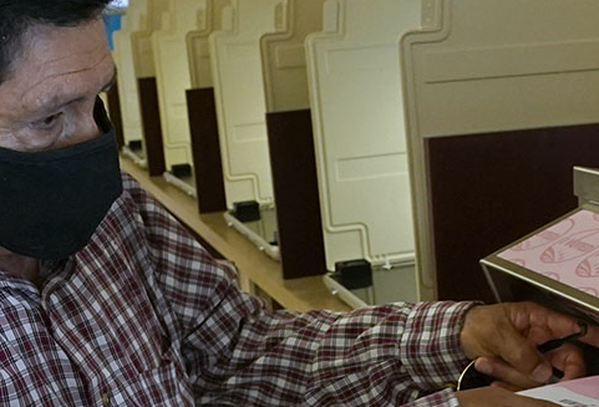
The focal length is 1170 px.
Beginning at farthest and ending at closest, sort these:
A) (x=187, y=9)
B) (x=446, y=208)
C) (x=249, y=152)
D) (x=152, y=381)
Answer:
(x=187, y=9), (x=249, y=152), (x=446, y=208), (x=152, y=381)

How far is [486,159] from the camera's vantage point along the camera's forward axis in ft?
5.43

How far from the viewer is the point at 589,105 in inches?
69.9

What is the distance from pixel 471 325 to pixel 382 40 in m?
1.05

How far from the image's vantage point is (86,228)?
1310 millimetres

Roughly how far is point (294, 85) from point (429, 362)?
1.27 meters

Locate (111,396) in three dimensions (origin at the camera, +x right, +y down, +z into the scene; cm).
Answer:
(-21, 22, 130)

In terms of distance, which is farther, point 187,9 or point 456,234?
point 187,9

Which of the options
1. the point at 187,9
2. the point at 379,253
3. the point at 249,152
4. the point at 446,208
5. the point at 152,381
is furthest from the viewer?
the point at 187,9

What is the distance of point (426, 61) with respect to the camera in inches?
66.8

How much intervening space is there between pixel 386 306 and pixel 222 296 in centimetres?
22

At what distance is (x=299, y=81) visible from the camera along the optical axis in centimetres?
259

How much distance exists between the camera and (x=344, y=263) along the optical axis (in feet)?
7.93

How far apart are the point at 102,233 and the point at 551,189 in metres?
0.65

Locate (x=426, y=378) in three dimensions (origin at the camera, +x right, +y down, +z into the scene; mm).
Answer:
(158, 219, 1444)

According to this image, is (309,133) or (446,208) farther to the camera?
(309,133)

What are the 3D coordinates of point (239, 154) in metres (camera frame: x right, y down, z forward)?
(-0.16, -0.13, 3.18)

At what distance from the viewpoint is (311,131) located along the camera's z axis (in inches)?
101

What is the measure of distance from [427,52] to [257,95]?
1.50 m

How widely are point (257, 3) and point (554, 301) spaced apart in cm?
200

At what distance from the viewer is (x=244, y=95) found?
124 inches

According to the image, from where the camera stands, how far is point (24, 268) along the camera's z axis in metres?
1.35

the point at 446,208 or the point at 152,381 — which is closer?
the point at 152,381
